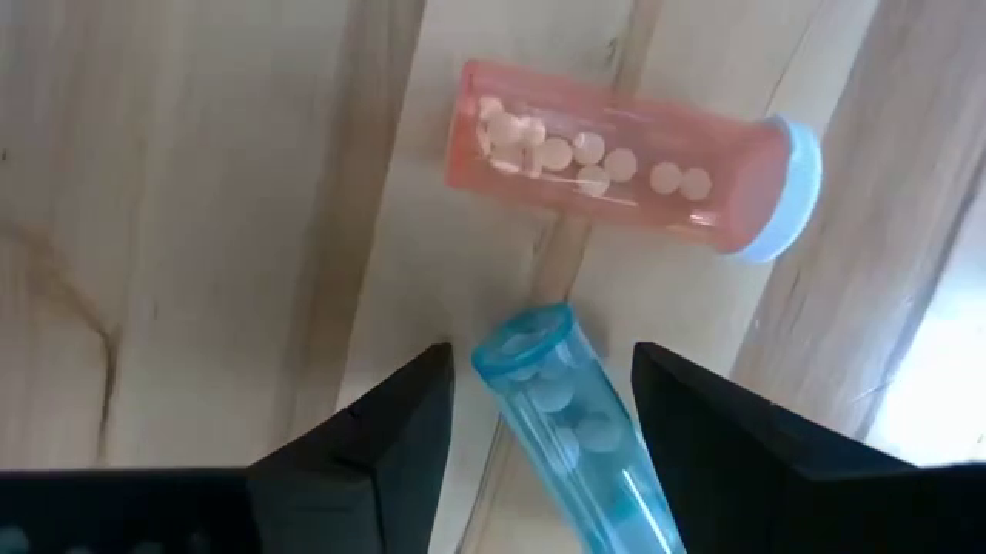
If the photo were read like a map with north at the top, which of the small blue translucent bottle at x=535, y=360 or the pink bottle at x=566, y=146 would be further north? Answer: The pink bottle
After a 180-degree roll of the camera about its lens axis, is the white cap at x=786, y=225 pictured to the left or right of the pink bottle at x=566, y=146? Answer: Left
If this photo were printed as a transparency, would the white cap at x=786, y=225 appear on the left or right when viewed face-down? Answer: Left
